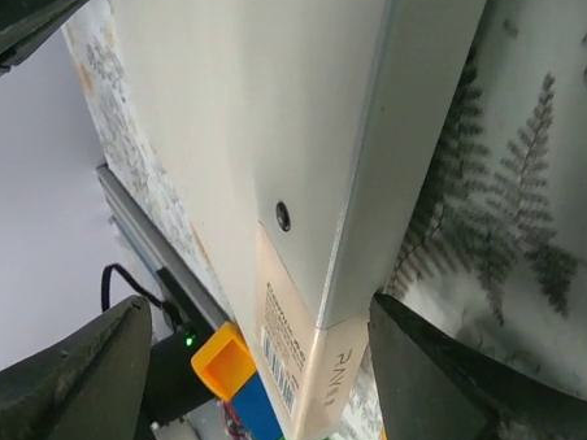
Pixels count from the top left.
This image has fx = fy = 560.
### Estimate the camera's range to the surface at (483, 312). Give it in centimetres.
Its depth is about 13.8 centimetres.

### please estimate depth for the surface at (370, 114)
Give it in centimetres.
10.4 centimetres or so.

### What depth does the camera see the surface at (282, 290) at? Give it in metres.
Roughly 0.169 metres.

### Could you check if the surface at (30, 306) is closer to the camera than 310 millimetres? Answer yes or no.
no

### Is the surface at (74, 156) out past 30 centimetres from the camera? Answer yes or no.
yes

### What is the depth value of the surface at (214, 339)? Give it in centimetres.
Looks like 34.2 centimetres.

